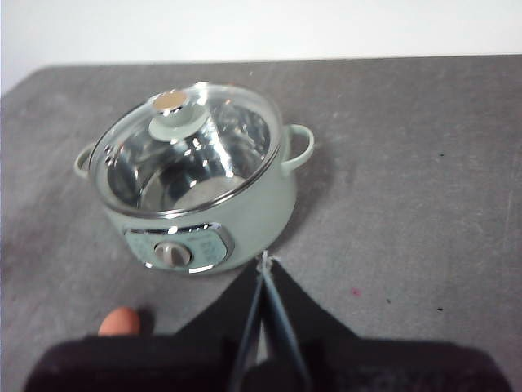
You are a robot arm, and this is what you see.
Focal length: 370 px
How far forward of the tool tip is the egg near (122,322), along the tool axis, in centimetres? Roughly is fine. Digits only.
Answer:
22
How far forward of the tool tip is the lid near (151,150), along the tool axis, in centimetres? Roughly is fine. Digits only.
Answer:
40
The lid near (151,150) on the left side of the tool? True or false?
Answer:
true
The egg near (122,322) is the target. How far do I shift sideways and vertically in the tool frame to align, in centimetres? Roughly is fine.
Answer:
16 left, then 21 down
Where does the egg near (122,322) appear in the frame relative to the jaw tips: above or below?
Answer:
below
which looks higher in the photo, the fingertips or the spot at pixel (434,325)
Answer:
the fingertips
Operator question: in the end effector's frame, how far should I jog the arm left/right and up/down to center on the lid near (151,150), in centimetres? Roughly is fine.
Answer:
16 left, then 6 down
